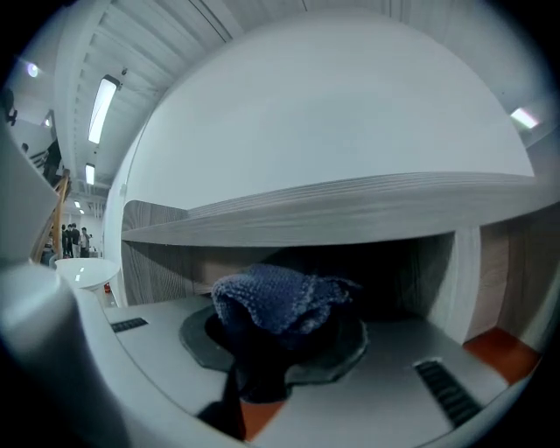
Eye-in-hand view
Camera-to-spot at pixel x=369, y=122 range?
approx. 15.3 centimeters

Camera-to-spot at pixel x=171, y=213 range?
approx. 21.8 centimeters

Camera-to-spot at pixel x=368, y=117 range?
approx. 15.4 centimeters

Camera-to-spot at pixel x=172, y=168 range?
approx. 34.6 centimeters

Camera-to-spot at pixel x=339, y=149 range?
approx. 16.8 centimeters

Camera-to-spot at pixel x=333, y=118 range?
approx. 17.5 centimeters

